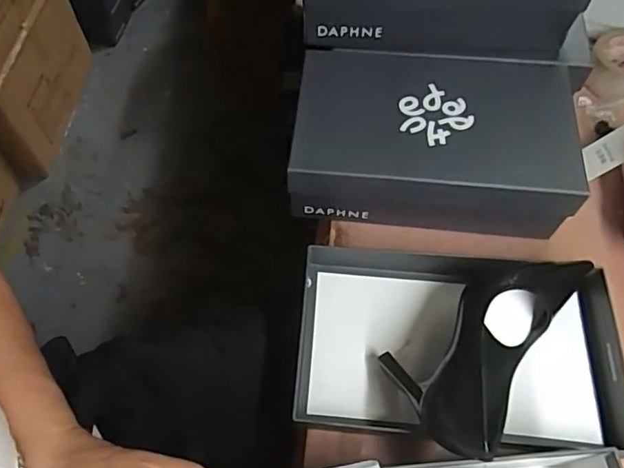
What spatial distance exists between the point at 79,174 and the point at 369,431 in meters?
1.26

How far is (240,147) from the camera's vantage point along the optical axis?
1619mm

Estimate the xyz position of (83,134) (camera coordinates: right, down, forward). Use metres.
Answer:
(-0.678, -0.296, 1.537)

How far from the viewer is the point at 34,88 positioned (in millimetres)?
1287

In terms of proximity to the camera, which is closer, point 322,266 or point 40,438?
point 40,438

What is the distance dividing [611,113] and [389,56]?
0.30m

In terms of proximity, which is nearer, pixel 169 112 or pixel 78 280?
pixel 78 280

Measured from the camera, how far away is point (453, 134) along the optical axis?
0.58m

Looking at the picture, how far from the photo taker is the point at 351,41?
0.63 metres

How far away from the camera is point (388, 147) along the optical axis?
56.8 centimetres

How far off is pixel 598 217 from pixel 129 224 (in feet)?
3.67

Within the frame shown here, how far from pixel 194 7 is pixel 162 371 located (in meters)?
1.45

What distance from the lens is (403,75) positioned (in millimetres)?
608

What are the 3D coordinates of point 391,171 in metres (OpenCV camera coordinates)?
(0.080, -0.064, 0.548)

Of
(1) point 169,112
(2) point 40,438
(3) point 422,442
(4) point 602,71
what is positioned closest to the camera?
(2) point 40,438

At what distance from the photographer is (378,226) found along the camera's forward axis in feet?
2.06

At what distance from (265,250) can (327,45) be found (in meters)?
0.88

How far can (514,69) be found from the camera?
24.66 inches

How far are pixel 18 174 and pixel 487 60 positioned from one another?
3.960 ft

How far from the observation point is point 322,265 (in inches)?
22.92

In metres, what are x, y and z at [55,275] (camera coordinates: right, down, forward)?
(-0.658, 0.106, 1.311)

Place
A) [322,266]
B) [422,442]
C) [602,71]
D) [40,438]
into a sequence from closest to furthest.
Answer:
[40,438] < [422,442] < [322,266] < [602,71]

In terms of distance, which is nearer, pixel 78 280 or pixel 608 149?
pixel 608 149
